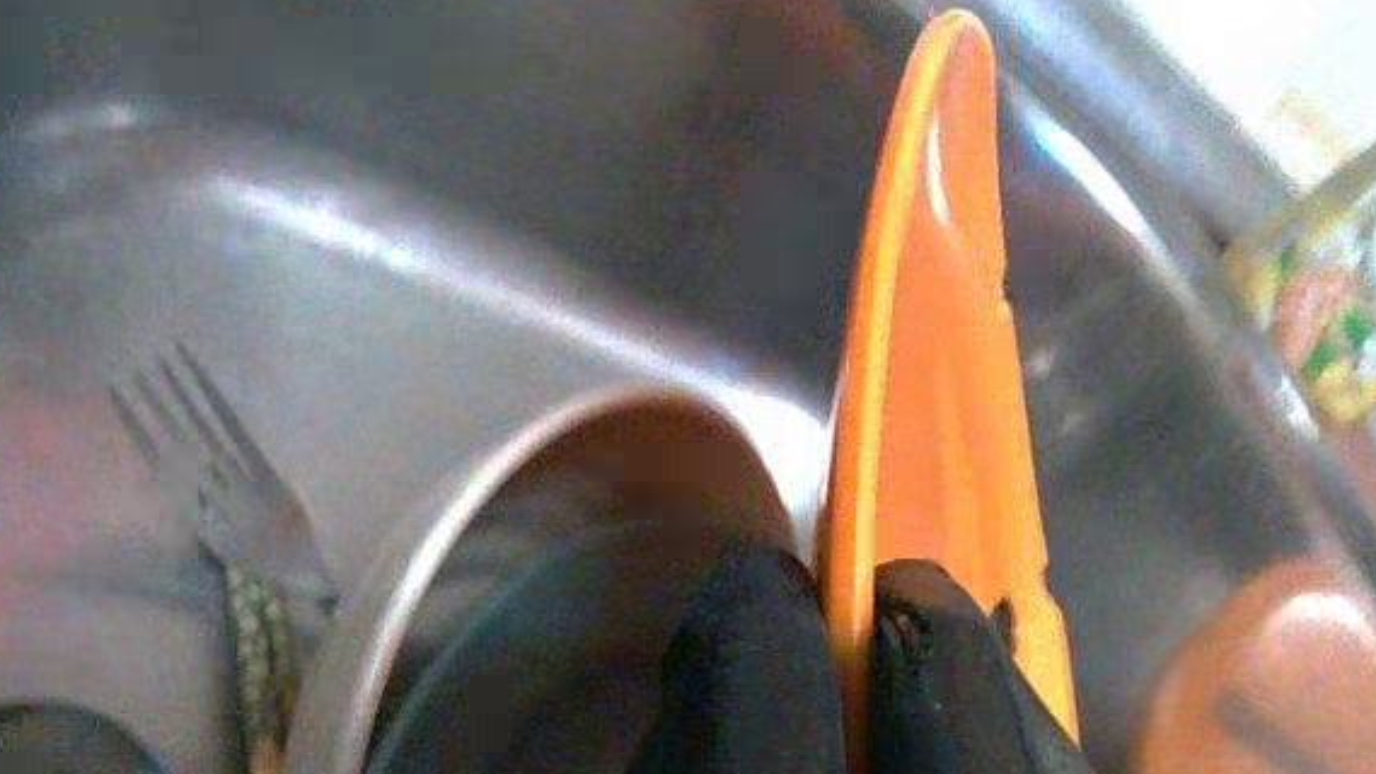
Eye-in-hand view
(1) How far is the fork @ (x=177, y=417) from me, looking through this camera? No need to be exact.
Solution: About 22 centimeters.
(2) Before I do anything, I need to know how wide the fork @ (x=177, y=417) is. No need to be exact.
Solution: About 2 centimeters.
